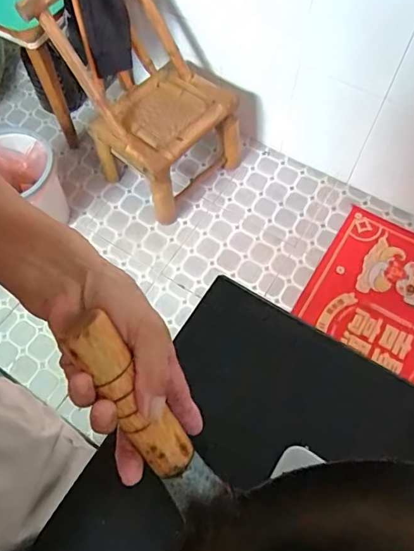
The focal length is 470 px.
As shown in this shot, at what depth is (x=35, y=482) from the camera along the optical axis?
467 mm

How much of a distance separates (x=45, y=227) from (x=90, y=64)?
100.3cm

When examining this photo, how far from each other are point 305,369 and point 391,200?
1177 mm

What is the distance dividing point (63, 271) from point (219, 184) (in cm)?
124.9

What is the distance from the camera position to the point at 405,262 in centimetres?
140.3

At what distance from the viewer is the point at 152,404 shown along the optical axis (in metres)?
0.30

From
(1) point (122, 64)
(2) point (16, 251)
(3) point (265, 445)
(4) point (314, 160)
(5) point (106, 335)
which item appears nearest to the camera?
(5) point (106, 335)

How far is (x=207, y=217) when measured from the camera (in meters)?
1.47

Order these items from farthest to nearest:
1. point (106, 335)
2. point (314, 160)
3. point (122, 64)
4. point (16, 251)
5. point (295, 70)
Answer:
point (314, 160), point (295, 70), point (122, 64), point (16, 251), point (106, 335)

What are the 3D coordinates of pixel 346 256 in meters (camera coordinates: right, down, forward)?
(0.423, -0.058, 1.431)

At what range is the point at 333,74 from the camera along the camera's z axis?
4.388 ft

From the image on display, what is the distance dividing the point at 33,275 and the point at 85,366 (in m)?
0.08

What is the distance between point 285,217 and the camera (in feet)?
4.86

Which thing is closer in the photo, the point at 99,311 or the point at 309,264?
the point at 99,311

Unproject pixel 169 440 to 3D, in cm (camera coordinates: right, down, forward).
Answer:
(-2.6, 11.1, 31.8)

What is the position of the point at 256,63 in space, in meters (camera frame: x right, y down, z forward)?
(0.148, -0.643, 1.386)

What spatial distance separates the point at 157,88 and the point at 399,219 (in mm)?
845

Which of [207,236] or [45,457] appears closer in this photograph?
[45,457]

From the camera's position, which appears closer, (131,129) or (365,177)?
(131,129)

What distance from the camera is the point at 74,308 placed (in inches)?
11.97

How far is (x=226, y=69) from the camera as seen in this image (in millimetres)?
1388

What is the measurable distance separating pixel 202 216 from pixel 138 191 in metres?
0.22

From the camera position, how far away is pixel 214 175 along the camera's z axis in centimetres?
152.8
